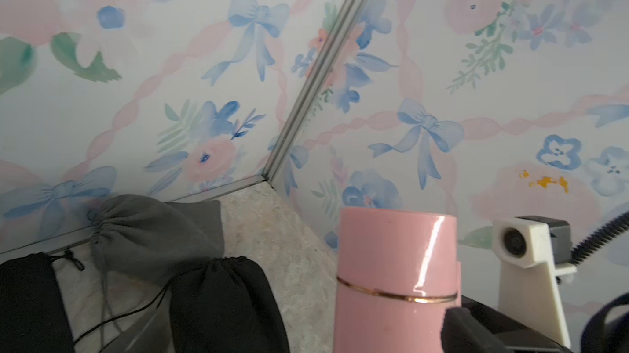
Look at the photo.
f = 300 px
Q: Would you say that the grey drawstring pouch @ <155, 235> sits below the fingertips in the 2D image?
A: No.
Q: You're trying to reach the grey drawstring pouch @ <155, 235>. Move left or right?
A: Left, that's it.
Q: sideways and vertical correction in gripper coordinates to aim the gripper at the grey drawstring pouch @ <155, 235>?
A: Shift 23.0 centimetres to the left and 22.0 centimetres down.
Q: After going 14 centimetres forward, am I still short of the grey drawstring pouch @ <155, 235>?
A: yes
